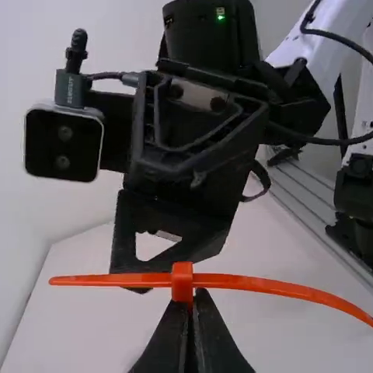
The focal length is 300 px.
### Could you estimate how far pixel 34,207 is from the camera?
923mm.

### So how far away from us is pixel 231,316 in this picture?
504mm.

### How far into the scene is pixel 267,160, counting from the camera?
871mm.

